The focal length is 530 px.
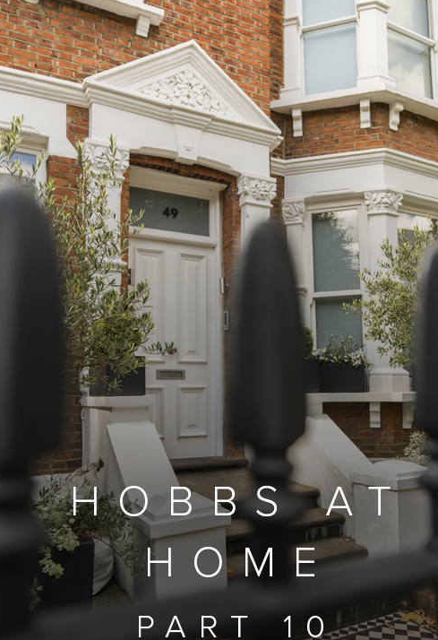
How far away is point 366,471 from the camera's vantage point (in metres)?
4.70

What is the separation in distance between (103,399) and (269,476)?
4118mm

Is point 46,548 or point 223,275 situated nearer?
point 46,548

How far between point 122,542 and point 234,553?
3.52 ft

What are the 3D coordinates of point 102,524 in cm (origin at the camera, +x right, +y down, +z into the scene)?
(-78, 137, 359)

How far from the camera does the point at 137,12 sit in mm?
5596

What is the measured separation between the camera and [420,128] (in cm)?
736

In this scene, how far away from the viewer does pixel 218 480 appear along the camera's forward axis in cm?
529

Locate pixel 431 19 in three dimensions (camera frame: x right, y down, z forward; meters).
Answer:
(3.19, -4.52, 7.86)

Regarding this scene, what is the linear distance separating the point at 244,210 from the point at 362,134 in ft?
7.04

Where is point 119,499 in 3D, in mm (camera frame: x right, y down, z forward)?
(-742, 1342, 4003)

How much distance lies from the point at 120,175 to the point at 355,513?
392 cm

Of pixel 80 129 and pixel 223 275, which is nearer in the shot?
pixel 80 129

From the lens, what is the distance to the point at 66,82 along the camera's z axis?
5.27m

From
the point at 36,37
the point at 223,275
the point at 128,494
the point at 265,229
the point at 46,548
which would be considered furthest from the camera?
the point at 223,275

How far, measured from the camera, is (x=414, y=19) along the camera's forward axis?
7.71m

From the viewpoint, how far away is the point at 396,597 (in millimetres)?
4276

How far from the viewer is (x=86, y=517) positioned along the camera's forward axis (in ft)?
11.8

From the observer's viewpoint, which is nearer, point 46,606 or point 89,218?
point 46,606

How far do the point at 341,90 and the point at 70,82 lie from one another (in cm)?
348

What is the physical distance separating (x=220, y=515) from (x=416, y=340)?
3130 mm

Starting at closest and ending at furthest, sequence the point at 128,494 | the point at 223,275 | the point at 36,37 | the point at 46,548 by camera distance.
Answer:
the point at 46,548
the point at 128,494
the point at 36,37
the point at 223,275

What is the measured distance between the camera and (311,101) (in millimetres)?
6952
